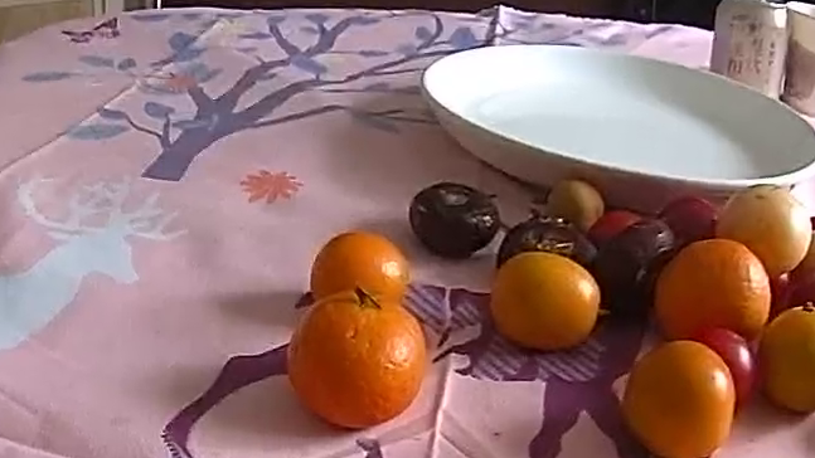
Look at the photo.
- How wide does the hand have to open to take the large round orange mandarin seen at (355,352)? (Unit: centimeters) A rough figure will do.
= 4
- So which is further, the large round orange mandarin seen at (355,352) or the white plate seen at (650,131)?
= white plate
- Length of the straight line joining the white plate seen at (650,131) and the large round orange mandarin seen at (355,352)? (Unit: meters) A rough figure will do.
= 0.34
